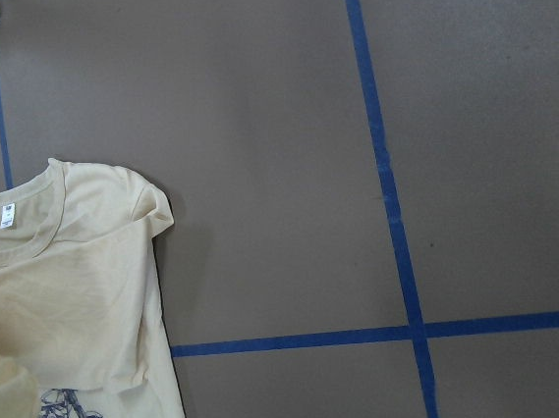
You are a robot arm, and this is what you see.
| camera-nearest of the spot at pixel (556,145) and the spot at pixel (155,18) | the spot at pixel (556,145) |
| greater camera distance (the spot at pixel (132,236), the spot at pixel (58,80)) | the spot at pixel (58,80) |
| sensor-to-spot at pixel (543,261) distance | 285 mm |
